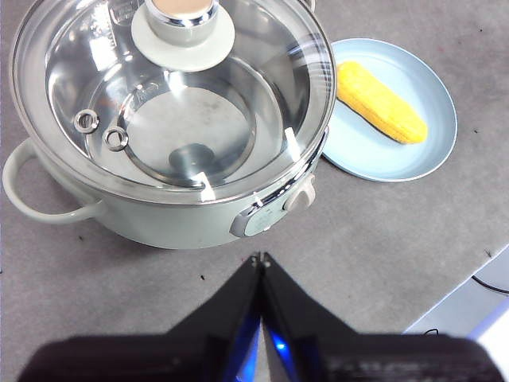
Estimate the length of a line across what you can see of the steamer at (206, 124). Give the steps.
Real size ≈ 21.5 cm
Opposite edges: (23, 124), (328, 124)
Size in the image = 328 - 23 = 305 px
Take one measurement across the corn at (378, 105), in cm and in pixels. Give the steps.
Real size ≈ 4.4 cm
Opposite edges: (366, 120), (391, 90)
Size in the image = sqrt((391 - 366)^2 + (120 - 90)^2) = 39 px
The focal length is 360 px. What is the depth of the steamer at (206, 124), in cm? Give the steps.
Distance from the camera = focal length * real size / size in the image = 360 * 21.5 / 305 = 25.4 cm
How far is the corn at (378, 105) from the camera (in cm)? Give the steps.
Distance from the camera = focal length * real size / size in the image = 360 * 4.4 / 39 = 40.6 cm
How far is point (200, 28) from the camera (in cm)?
23.9
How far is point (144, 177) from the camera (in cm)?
31.9
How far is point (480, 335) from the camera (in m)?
0.40
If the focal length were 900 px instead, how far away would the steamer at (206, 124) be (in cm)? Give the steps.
Distance from the camera = focal length * real size / size in the image = 900 * 21.5 / 305 = 63.4 cm
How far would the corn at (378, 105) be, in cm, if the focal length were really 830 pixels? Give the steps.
Distance from the camera = focal length * real size / size in the image = 830 * 4.4 / 39 = 93.6 cm
